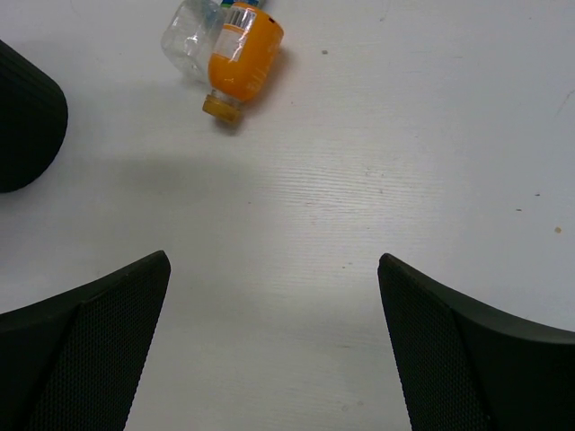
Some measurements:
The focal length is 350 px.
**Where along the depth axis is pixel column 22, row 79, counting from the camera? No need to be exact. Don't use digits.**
four hundred fourteen millimetres

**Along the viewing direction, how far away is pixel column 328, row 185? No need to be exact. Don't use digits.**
three hundred seventy-seven millimetres

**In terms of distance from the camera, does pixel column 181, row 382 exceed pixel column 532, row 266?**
yes

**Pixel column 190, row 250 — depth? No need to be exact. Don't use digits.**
four hundred millimetres

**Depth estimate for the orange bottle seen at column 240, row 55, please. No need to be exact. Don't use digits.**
three hundred sixty-two millimetres

